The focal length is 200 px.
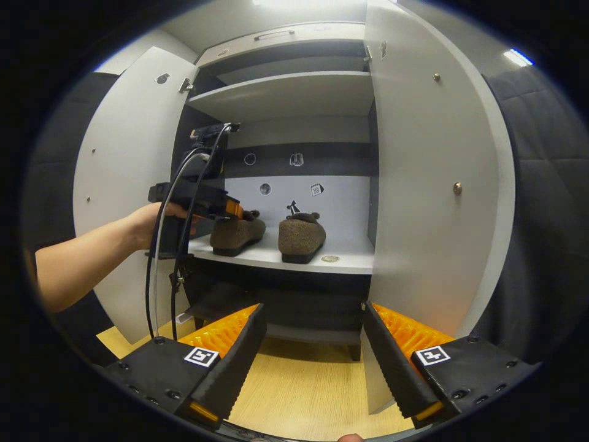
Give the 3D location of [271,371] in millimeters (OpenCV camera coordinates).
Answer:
(-69, 401, 331)

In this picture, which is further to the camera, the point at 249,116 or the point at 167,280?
the point at 249,116

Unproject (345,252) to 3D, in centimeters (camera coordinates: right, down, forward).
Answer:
(11.2, 8.0, 41.8)

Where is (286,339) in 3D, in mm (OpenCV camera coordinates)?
(-24, 286, 349)

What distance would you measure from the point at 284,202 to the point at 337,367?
0.560 m

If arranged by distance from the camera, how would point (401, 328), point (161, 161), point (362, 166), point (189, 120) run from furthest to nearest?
point (362, 166)
point (189, 120)
point (161, 161)
point (401, 328)

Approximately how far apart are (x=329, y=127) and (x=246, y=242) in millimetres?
464

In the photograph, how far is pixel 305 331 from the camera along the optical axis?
14.36 inches

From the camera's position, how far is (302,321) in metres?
0.404

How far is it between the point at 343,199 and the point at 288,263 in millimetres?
320

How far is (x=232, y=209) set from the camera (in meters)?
0.379

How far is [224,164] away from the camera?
65.2 centimetres

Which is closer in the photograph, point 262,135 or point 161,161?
point 161,161

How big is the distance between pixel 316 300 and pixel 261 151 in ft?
1.813

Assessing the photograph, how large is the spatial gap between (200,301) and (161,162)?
42.6 cm

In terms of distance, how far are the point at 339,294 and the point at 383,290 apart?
312mm

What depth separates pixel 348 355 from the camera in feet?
1.240

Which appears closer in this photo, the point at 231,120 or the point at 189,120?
the point at 189,120

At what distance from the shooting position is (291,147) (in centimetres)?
59.1

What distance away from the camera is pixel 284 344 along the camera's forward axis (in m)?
0.440

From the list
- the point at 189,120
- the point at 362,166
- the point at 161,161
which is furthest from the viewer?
the point at 362,166

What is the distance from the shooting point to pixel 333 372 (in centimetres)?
31.9

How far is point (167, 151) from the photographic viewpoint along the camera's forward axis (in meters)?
0.370
